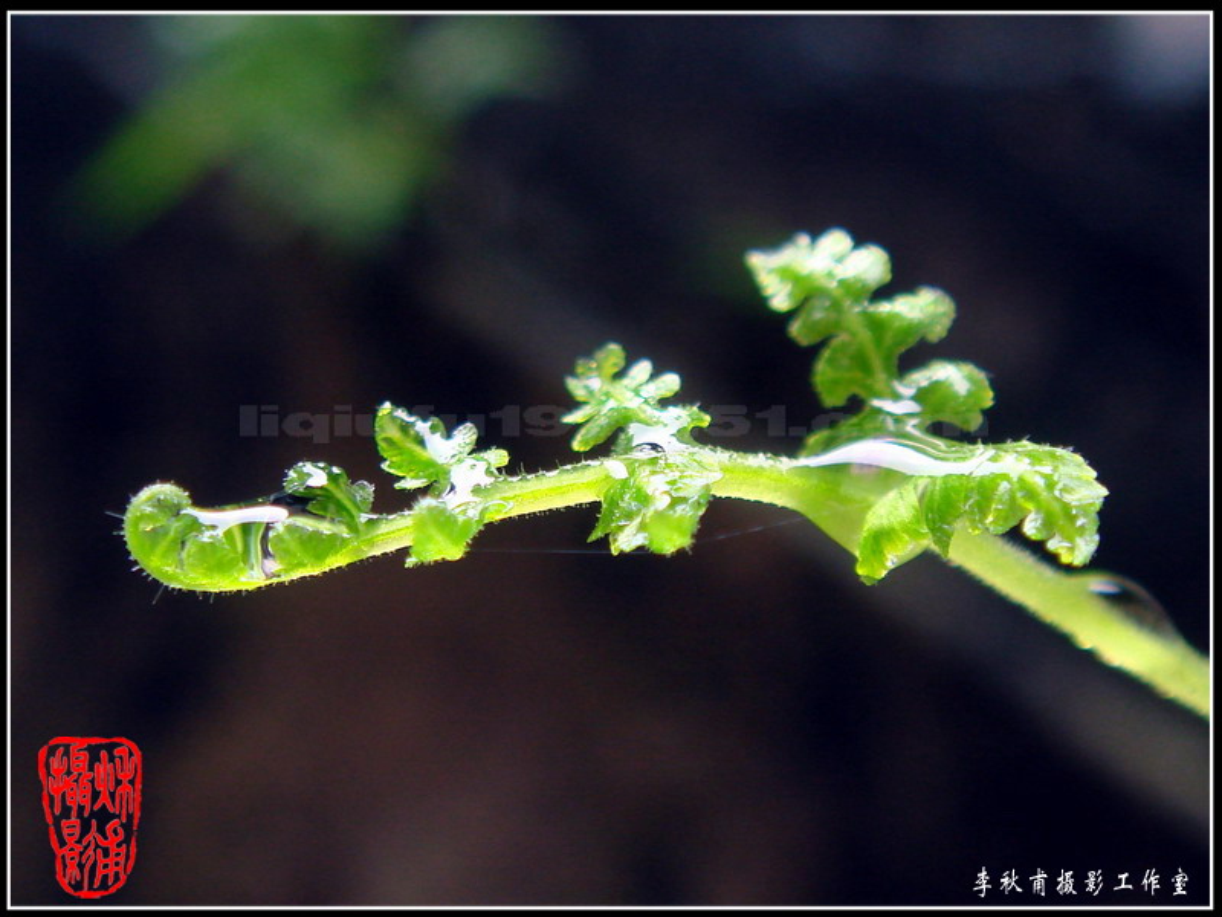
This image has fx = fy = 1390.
The distance between the lens and the dew drop at (1132,602) is 68 mm.
The distance from the camera to the surface at (969,343) exceeds that to the green stem at (842,523) by 32 mm.
Judging by eye, the surface at (488,589) is 92 mm from the camera.
The surface at (724,259) lies at roughly 93 mm from the camera.
